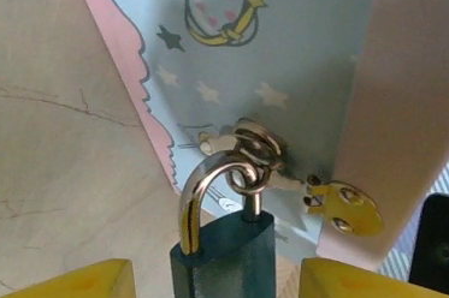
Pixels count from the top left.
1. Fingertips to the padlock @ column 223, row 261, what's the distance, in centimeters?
0.6
